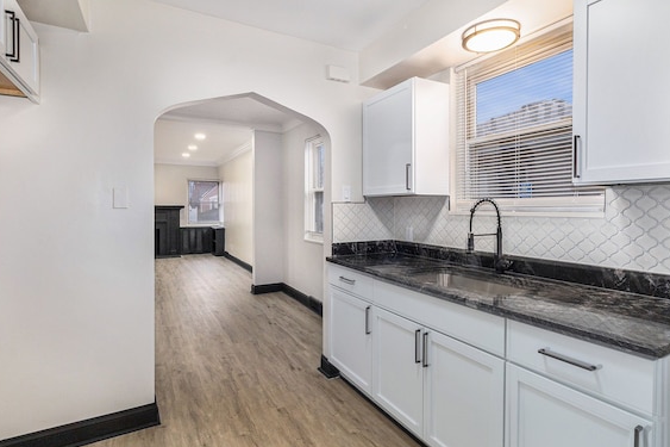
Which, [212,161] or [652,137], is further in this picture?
[212,161]

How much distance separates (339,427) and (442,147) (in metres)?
2.01

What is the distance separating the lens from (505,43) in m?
2.05

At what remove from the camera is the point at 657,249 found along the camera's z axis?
5.42ft

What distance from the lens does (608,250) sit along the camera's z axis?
6.00 ft

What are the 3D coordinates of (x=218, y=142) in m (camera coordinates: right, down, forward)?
(-2.39, -1.66, 7.78)

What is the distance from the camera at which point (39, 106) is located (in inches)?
84.0

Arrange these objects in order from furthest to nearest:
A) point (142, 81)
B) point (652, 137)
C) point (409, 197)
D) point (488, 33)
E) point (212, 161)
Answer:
point (212, 161) → point (409, 197) → point (142, 81) → point (488, 33) → point (652, 137)

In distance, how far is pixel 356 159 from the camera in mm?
3136

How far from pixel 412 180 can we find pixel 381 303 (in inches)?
34.4

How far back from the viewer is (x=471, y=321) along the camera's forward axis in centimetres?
169

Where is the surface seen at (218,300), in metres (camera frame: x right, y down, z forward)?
(-1.69, 1.12, 5.49)

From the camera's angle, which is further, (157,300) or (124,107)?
(157,300)

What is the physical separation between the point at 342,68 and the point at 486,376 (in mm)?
2471

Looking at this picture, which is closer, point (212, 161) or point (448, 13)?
point (448, 13)

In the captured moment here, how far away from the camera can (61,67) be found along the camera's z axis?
7.16ft

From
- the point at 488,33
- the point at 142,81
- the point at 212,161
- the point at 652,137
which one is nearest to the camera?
the point at 652,137

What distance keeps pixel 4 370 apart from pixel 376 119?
2.82 metres

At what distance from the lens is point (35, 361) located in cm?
216

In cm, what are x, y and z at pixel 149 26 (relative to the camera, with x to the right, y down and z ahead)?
(-117, -124, 240)

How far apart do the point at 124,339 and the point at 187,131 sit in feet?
16.4

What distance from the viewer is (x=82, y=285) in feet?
7.41

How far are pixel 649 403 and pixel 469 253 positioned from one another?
1510mm
